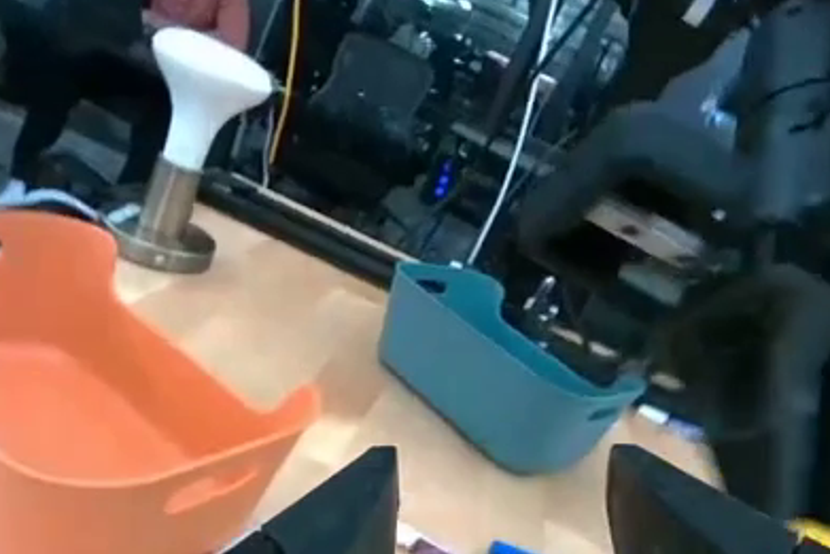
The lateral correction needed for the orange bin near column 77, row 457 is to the left.
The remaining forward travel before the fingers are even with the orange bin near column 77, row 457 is 0.200 metres.
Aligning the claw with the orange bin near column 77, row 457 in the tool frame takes 0.178 metres to the left and 0.105 metres down.
